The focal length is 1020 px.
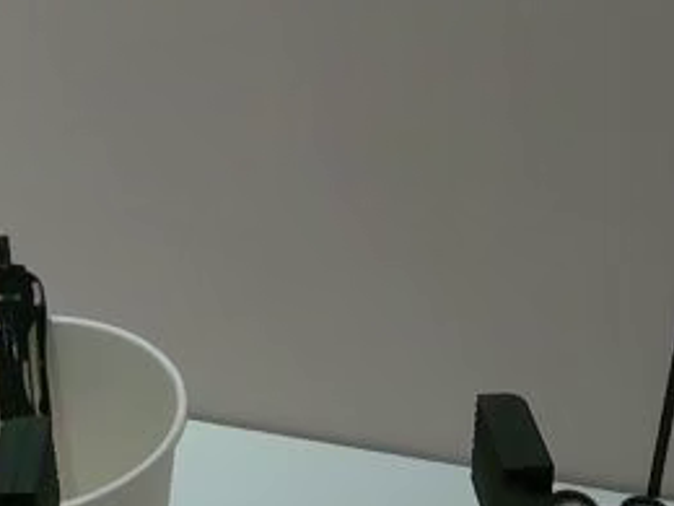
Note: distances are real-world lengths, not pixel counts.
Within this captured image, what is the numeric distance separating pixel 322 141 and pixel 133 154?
77mm

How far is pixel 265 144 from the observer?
38.1 cm

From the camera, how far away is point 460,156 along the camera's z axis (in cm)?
36.8

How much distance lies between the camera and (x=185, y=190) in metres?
0.398

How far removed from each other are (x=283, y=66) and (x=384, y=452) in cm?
16.7

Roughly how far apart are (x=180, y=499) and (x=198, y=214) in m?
0.111

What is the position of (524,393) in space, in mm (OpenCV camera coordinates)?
(70, 52, 405)

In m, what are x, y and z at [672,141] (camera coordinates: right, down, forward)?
(0.111, -0.038, 0.349)

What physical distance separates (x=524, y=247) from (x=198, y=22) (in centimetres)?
14.4

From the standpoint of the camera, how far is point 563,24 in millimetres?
339

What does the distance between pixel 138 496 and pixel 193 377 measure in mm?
201

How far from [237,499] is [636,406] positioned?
15.5cm

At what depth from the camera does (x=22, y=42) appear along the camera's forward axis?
38.3cm

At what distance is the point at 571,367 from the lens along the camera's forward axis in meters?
0.396

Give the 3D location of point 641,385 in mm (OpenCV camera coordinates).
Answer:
(110, 47, 393)

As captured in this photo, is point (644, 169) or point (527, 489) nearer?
point (527, 489)

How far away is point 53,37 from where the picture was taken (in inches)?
14.95

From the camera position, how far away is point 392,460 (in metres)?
0.428

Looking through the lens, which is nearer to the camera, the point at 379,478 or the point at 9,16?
the point at 9,16

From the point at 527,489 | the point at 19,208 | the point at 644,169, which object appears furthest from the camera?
the point at 19,208

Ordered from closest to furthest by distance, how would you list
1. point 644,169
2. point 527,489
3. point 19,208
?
point 527,489 → point 644,169 → point 19,208

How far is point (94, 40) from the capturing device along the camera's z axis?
1.236 ft
